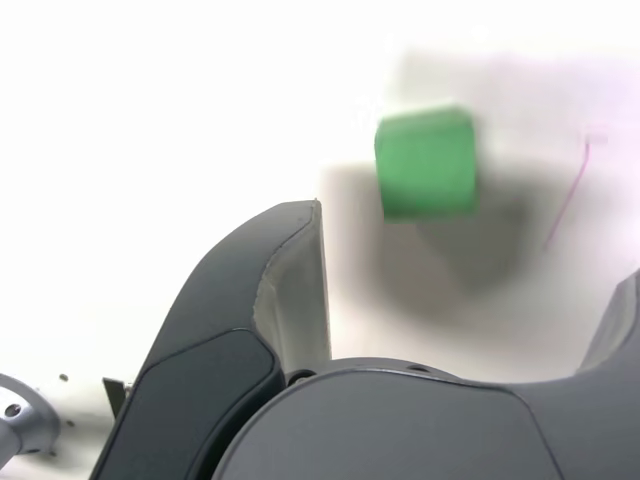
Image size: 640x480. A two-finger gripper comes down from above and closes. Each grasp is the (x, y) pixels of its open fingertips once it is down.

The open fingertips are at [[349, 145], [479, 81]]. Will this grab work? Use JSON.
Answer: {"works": true}

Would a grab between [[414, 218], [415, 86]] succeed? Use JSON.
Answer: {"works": true}

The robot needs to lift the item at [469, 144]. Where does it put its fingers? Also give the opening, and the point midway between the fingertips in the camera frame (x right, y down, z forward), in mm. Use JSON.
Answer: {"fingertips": [[358, 165], [490, 148]], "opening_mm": 63, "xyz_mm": [51, -41, 190]}

